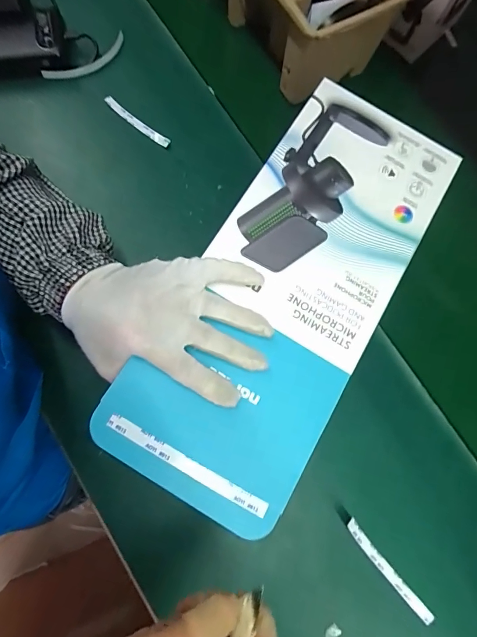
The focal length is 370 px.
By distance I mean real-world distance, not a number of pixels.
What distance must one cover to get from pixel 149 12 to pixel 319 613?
2.367 feet

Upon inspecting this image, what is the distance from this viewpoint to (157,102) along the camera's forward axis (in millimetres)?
466

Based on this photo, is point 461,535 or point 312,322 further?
point 461,535

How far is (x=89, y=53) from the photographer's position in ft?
1.546

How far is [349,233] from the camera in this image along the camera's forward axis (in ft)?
1.031

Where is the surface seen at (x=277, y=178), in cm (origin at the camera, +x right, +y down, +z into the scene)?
(3.3, -12.0, 32.0)

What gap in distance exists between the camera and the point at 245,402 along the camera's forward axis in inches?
10.75

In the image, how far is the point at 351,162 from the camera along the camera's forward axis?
1.069ft

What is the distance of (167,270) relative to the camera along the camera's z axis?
27.6cm

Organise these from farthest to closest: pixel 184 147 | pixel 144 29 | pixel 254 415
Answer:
pixel 144 29
pixel 184 147
pixel 254 415

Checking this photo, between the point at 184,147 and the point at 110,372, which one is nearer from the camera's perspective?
the point at 110,372

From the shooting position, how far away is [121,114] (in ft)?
1.495

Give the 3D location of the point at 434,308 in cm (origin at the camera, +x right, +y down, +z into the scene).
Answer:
(46.9, -2.3, 88.9)

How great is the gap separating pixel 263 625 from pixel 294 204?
291 mm

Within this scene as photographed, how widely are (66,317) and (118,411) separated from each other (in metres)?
0.086

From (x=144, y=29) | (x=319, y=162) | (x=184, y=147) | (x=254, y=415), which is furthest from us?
(x=144, y=29)

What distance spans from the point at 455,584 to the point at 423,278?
26.23 inches

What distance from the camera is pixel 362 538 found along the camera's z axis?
1.184ft

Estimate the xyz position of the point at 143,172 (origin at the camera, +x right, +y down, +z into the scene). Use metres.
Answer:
(-0.118, -0.181, 0.462)

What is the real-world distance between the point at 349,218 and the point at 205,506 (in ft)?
0.821

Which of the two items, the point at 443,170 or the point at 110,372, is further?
the point at 443,170

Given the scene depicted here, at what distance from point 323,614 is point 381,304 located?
0.298 m

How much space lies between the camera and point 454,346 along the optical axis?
0.875 m
